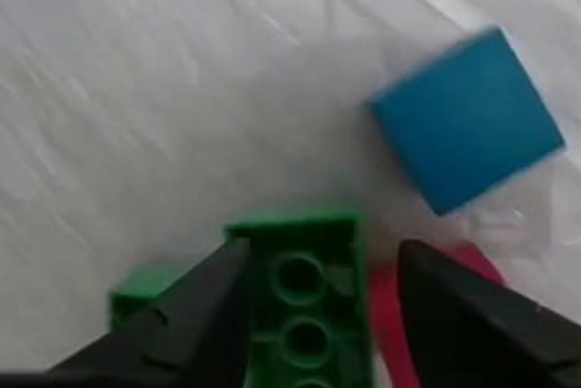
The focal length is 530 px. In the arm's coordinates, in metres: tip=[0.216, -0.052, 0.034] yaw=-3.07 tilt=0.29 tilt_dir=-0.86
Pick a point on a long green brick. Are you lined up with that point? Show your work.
Long green brick: pixel (307, 351)
Where the gripper would land: (331, 245)
Offset right in the image ~ -0.005 m
Offset up in the image ~ -0.027 m
Image right, in the arm's axes = (cos(yaw), sin(yaw)) = (cos(-3.07), sin(-3.07)) = (-0.997, -0.072)
Image up, in the arm's axes = (-sin(yaw), cos(yaw)) = (0.072, -0.997)
Move = offset right * image right + offset up * image up = -0.005 * (-0.997, -0.072) + (-0.027) * (0.072, -0.997) = (0.003, 0.027) m
Target = tip + move = (0.216, -0.052) + (0.003, 0.027) = (0.219, -0.025) m
Length of the move = sqrt(0.003**2 + 0.027**2) = 0.027 m
Lined up (within 0.02 m)? 0.027 >= 0.02, so no
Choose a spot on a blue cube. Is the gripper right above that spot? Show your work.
Blue cube: pixel (468, 122)
Where the gripper would land: (331, 245)
Offset right in the image ~ 0.028 m
Offset up in the image ~ 0.030 m
Image right, in the arm's axes = (cos(yaw), sin(yaw)) = (cos(-3.07), sin(-3.07)) = (-0.997, -0.072)
Image up, in the arm's axes = (-sin(yaw), cos(yaw)) = (0.072, -0.997)
Move = offset right * image right + offset up * image up = 0.028 * (-0.997, -0.072) + 0.030 * (0.072, -0.997) = (-0.026, -0.032) m
Target = tip + move = (0.216, -0.052) + (-0.026, -0.032) = (0.190, -0.084) m
Length of the move = sqrt((-0.026)**2 + (-0.032)**2) = 0.041 m
Lined up (within 0.02 m)? 0.041 >= 0.02, so no
